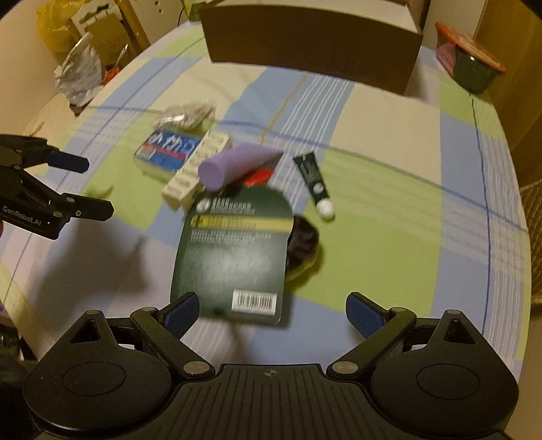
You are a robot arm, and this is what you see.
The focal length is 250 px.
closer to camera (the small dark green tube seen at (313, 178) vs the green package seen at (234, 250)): The green package
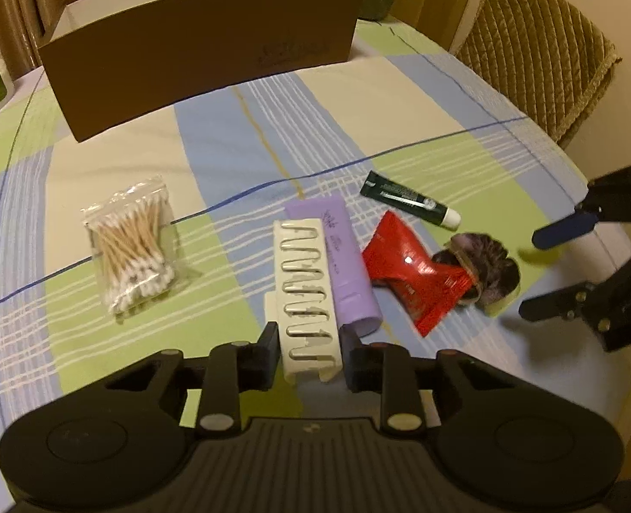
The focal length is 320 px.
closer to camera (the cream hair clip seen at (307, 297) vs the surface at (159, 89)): The cream hair clip seen at (307, 297)
